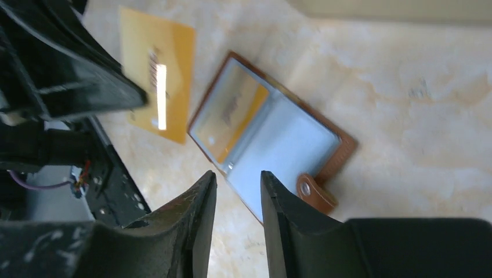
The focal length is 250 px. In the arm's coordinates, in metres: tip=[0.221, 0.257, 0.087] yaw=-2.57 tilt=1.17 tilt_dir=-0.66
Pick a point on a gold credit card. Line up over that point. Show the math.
Gold credit card: pixel (158, 40)
Spot straight below the gripper: (289, 178)
Gap right in the image: about -0.034 m
Gap up in the image: about 0.082 m
Image right, in the arm's axes = (cos(yaw), sin(yaw)) = (cos(-2.57), sin(-2.57)) = (-0.841, -0.541)
Image up, in the arm's axes = (-sin(yaw), cos(yaw)) = (0.541, -0.841)
Move = gap right * image right + gap up * image up = -0.034 * (-0.841, -0.541) + 0.082 * (0.541, -0.841) = (0.073, -0.051) m
New position = tip + move = (0.221, 0.257) + (0.073, -0.051) = (0.294, 0.206) m
Distance to move = sqrt(0.073^2 + (-0.051)^2) = 0.089 m
Lined up to begin with (within 0.02 m)? 0.089 >= 0.02, so no
